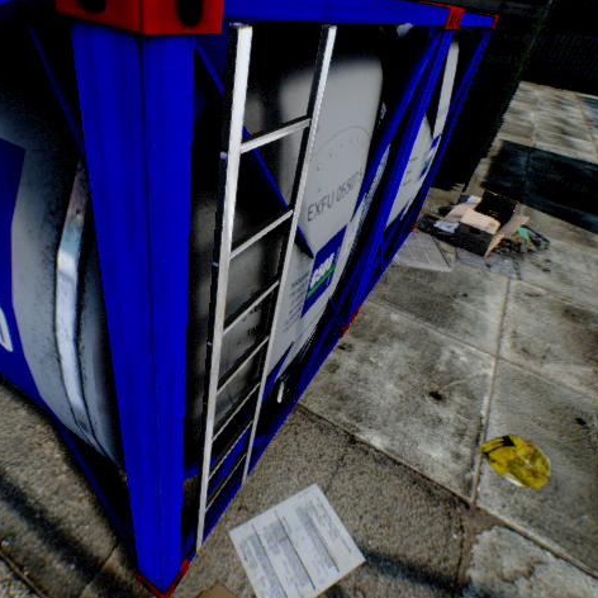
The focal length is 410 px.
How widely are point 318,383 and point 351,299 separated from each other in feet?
3.02

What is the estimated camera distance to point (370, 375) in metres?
4.13

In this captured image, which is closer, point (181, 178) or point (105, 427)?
point (181, 178)

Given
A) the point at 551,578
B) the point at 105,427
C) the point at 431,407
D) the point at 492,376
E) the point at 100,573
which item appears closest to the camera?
the point at 105,427

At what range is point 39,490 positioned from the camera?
272cm

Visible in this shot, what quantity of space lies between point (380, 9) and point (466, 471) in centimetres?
337

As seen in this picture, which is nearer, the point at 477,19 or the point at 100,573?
the point at 100,573

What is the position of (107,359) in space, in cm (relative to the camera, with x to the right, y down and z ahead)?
(-71, 22, 145)

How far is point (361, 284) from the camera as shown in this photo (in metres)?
4.22

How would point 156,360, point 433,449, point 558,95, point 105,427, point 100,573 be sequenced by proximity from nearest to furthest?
point 156,360, point 105,427, point 100,573, point 433,449, point 558,95

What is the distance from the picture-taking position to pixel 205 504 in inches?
93.1

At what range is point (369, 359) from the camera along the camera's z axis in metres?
4.31

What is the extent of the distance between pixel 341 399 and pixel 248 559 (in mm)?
1531

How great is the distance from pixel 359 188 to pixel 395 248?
11.8ft

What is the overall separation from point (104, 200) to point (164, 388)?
638 millimetres

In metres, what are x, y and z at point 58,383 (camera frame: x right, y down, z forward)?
(-1.04, 0.36, 1.70)

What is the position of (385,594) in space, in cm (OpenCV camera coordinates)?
(53, 184, 272)

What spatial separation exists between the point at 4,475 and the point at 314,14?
3.33 meters

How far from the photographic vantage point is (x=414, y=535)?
3045 millimetres

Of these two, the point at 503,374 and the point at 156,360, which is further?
the point at 503,374

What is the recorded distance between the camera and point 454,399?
13.5 feet

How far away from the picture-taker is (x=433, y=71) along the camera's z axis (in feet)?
9.77

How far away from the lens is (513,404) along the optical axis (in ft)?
13.8
